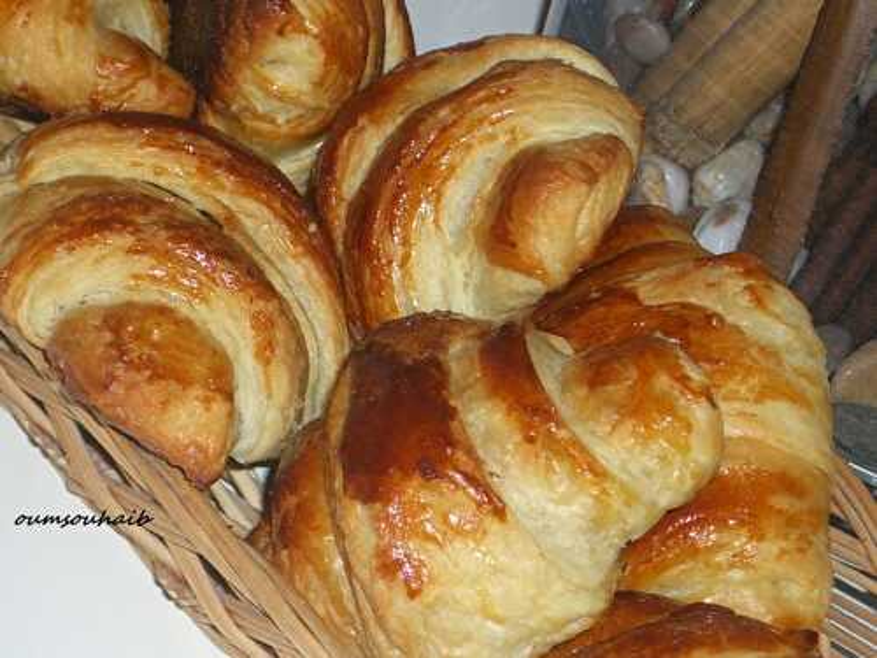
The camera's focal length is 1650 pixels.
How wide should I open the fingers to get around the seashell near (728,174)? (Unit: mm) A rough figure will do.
~16 mm.
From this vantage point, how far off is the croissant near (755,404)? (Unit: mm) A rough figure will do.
~353 mm.
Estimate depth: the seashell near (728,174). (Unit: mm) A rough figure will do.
~510 mm.
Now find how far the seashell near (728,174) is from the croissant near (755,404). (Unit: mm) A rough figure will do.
~171 mm.
